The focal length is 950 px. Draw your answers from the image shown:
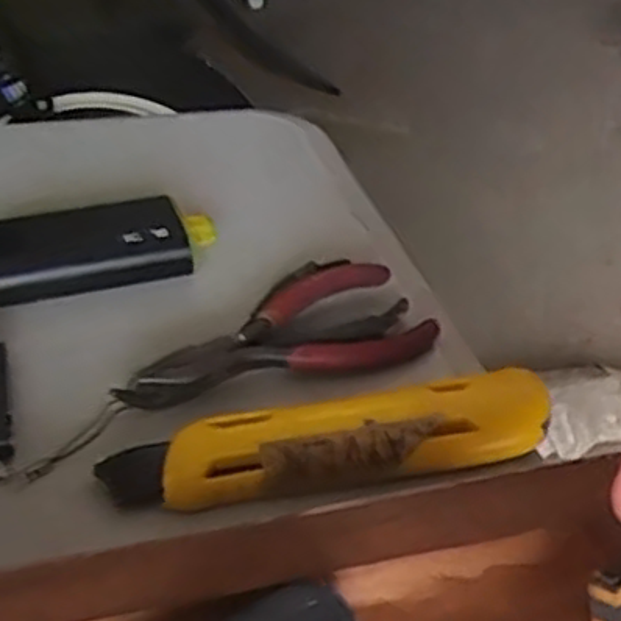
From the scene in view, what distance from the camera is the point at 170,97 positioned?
1.323 meters

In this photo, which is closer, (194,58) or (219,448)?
(219,448)

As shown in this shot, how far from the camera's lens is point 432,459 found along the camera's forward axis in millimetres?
296

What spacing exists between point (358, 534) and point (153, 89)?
1.137 metres

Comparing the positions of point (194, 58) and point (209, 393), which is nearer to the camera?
point (209, 393)

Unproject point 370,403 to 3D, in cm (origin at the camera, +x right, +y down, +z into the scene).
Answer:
(1.9, 3.0, 30.6)

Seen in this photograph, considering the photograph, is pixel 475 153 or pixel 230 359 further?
pixel 475 153

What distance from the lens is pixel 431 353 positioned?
1.170 ft

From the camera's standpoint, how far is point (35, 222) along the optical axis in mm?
395

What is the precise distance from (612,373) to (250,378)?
48.94 inches

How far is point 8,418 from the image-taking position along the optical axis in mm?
310

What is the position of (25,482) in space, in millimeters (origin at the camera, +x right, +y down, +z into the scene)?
(-89, 54, 299)

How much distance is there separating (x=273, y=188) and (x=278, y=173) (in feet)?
0.044

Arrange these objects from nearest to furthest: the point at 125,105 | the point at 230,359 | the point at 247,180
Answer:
1. the point at 230,359
2. the point at 247,180
3. the point at 125,105

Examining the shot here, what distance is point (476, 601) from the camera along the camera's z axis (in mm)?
227

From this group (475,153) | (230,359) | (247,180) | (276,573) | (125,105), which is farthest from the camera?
(475,153)

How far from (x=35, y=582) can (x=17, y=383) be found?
0.123 metres

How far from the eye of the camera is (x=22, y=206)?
43.4 centimetres

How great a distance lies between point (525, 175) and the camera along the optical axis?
2169 mm

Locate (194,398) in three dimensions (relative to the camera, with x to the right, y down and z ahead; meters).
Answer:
(-0.040, 0.031, 0.330)

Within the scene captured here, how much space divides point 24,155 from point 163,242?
13.1cm

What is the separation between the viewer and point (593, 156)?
2.267 m

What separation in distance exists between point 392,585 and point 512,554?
0.105 feet
